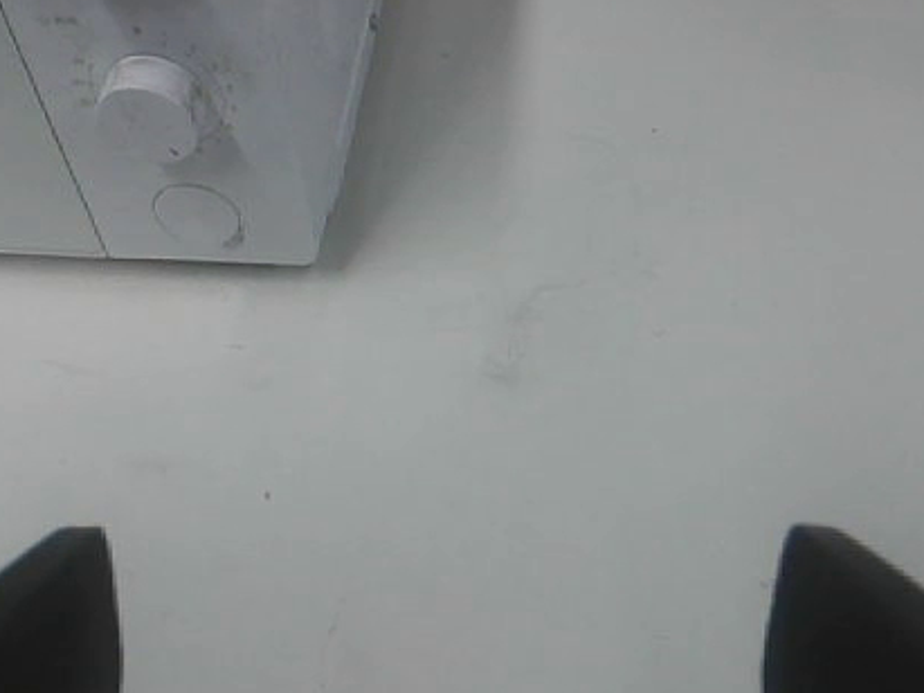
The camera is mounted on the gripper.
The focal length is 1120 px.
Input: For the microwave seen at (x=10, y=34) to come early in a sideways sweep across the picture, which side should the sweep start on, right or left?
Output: left
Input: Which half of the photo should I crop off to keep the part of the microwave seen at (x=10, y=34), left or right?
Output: right
